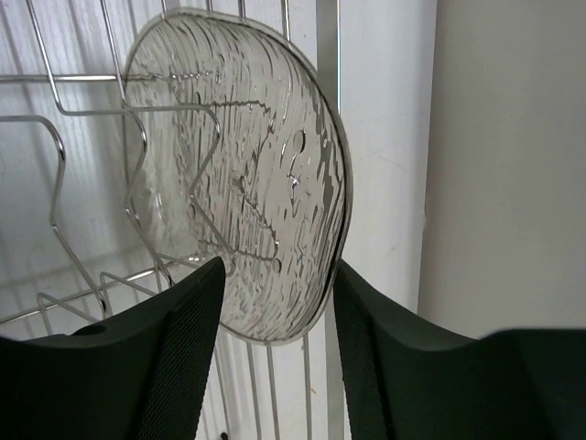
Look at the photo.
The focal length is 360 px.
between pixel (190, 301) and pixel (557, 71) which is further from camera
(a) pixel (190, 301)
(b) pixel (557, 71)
(b)

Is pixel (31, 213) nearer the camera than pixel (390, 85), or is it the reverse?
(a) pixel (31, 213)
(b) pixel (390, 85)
(a)

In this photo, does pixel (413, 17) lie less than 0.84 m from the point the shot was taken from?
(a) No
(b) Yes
(b)

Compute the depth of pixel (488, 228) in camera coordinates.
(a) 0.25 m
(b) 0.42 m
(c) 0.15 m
(b)

